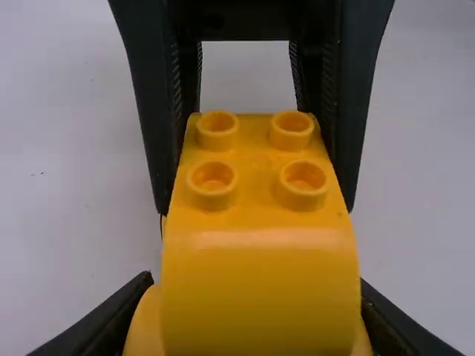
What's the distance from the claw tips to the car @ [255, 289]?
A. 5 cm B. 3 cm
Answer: A
